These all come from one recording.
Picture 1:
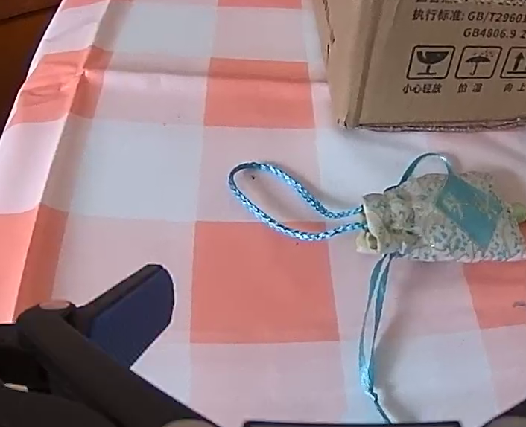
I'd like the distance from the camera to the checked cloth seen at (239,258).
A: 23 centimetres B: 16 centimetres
A: 23 centimetres
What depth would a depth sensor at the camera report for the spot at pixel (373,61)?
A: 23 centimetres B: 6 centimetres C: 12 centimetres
A: 23 centimetres
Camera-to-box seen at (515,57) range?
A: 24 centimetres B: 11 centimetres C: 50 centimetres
A: 24 centimetres
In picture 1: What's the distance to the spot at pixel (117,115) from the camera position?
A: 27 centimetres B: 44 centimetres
A: 27 centimetres
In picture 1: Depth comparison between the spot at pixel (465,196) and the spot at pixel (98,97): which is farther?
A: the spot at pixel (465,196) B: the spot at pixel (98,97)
B: the spot at pixel (98,97)
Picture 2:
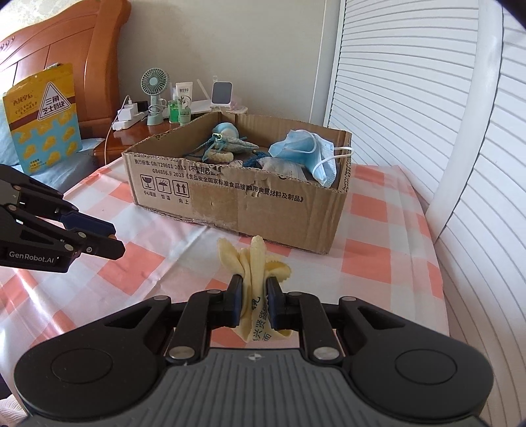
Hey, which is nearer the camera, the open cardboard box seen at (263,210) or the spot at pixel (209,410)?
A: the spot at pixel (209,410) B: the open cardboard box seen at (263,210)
A: the spot at pixel (209,410)
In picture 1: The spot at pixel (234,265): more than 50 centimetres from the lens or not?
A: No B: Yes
A: No
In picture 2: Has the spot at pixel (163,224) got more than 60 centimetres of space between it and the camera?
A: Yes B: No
B: No
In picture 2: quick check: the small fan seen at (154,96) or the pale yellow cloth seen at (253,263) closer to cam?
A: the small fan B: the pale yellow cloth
B: the pale yellow cloth
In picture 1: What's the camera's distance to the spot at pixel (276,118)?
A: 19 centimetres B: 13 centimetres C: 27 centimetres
C: 27 centimetres
